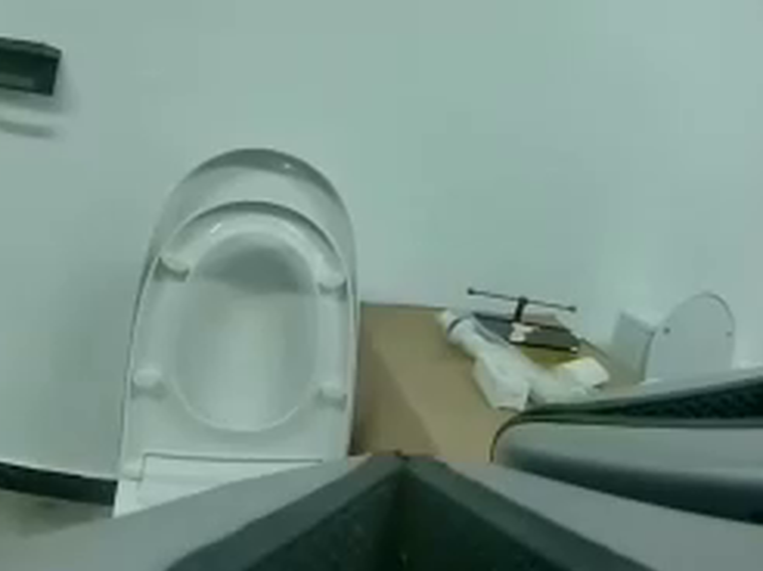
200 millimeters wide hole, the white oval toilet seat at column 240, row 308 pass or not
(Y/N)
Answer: N
